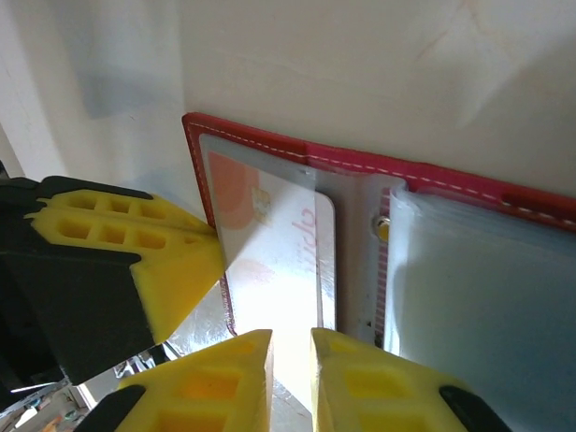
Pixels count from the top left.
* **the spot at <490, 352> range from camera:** 7 centimetres.
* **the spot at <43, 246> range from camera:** 10 centimetres.
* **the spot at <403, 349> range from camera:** 9 centimetres.
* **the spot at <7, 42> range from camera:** 28 centimetres.
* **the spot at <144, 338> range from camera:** 12 centimetres.
